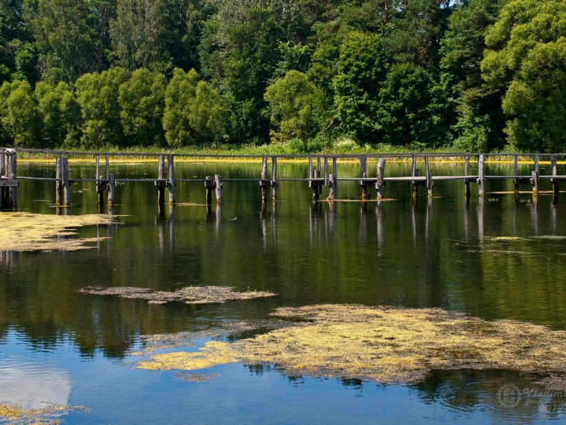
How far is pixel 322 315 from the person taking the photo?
15950 millimetres

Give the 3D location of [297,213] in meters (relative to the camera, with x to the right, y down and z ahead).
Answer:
(0.59, 0.04, 36.97)

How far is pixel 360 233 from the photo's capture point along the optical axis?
96.3ft

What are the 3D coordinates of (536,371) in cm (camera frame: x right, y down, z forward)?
(357, 222, 1245)

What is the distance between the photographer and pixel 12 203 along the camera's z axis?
37.4m

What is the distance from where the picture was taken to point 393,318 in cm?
1570

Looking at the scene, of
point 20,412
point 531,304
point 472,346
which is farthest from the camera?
point 531,304

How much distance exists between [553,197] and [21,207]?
1014 inches

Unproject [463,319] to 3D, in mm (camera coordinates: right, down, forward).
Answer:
(3170, 1878, 15580)

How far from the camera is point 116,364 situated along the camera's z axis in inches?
513

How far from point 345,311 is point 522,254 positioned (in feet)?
31.0

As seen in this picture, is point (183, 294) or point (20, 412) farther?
point (183, 294)

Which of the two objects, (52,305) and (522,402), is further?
(52,305)

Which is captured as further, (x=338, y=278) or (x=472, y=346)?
(x=338, y=278)

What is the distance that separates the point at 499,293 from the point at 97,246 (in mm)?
12338

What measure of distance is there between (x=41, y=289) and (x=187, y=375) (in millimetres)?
7136

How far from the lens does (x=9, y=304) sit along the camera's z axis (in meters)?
17.1

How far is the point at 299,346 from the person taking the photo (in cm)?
1376

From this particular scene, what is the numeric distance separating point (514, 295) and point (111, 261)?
1030cm

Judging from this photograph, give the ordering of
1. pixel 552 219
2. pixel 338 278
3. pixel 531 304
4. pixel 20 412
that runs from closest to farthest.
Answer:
pixel 20 412
pixel 531 304
pixel 338 278
pixel 552 219

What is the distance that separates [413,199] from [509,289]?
2556 centimetres

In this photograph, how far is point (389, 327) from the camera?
49.2 ft

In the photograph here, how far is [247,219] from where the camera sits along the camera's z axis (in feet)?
114
